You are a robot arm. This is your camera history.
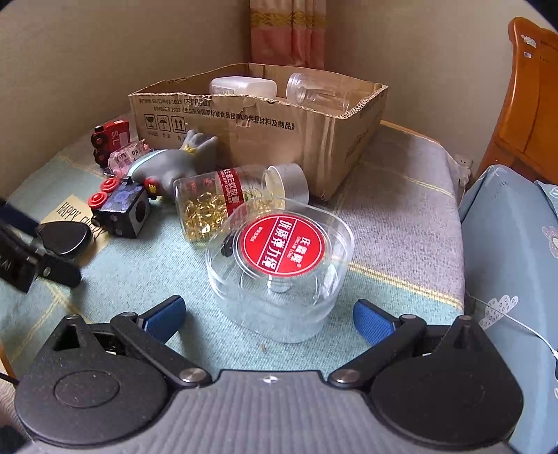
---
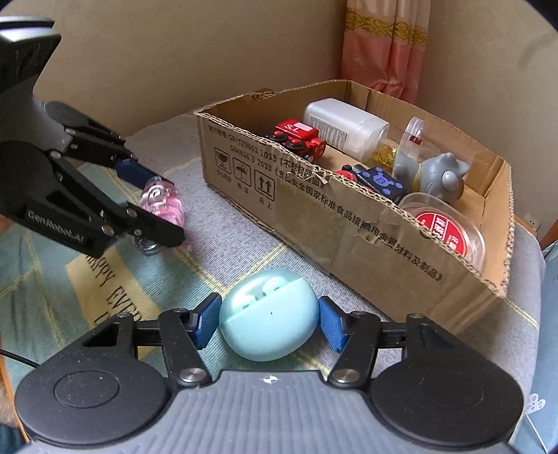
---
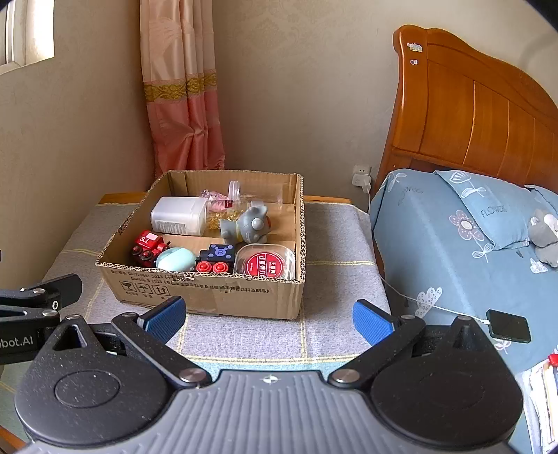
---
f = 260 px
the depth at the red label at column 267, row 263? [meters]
0.308 m.
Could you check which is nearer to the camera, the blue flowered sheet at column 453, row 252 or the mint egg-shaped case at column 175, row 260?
The mint egg-shaped case is nearer.
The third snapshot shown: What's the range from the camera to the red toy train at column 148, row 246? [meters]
It's 0.333 m away.
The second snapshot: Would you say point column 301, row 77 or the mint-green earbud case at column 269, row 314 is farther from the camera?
That would be point column 301, row 77.
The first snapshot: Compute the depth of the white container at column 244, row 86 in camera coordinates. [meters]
Looks like 0.305 m.
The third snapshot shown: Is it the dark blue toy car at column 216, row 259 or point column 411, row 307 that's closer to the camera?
The dark blue toy car at column 216, row 259 sits closer.
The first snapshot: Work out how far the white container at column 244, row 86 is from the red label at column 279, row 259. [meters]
Somewhere around 0.282 m.
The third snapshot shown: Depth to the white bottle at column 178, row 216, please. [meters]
I'd say 0.375 m.
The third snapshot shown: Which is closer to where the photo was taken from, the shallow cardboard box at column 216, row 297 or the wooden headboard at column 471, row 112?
Should be the shallow cardboard box.
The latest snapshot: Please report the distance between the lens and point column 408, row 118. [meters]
Point column 408, row 118 sits about 0.787 m away.
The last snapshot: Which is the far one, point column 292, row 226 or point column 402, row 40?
Point column 402, row 40 is farther.
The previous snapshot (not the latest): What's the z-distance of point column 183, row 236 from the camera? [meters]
Close to 0.168 m.
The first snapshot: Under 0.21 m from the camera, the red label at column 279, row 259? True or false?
True.
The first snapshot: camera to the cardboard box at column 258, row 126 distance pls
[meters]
It's 0.194 m away.
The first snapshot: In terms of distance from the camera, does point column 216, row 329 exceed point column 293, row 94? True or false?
False.
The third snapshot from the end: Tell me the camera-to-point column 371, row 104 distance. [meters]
Close to 0.226 m.
